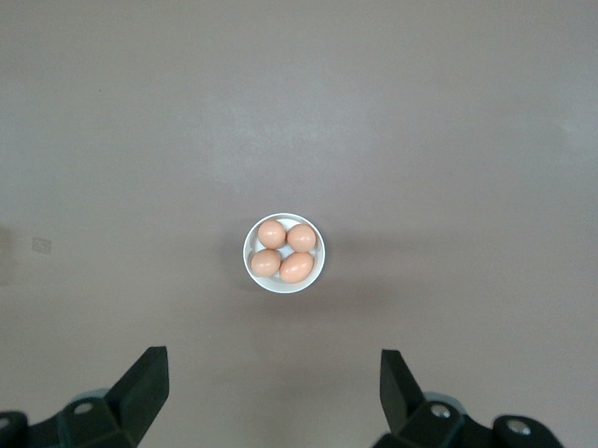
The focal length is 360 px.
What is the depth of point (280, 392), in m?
0.603
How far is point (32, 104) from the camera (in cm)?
54.4
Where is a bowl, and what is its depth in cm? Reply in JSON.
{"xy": [273, 284], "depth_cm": 53.9}
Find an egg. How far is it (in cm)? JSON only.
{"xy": [295, 268], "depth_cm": 52.7}
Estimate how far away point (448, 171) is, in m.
0.560
